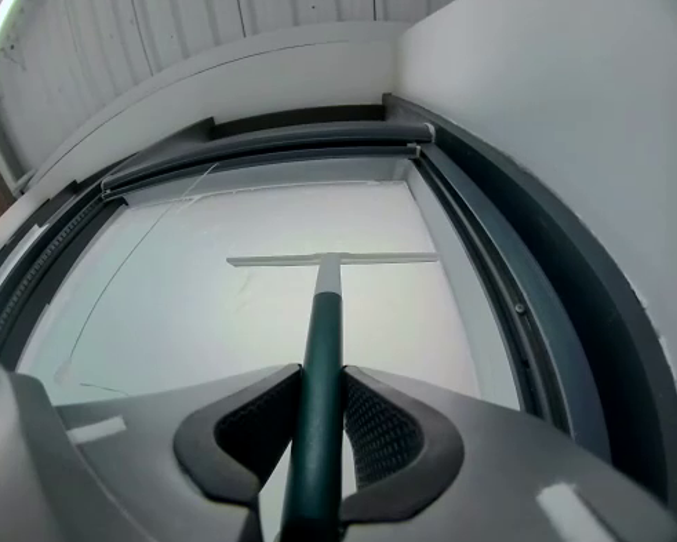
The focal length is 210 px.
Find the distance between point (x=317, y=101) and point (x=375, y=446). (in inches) Straight line: 43.1 in.
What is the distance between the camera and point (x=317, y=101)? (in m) Roughly 0.777 m from the viewpoint.
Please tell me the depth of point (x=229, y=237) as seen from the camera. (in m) Roughly 0.296 m.
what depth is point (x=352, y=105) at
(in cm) The depth is 77.8 cm.
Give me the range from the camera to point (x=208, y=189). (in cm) Somewhere near 38.8 cm.
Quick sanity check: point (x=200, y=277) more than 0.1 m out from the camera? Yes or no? yes
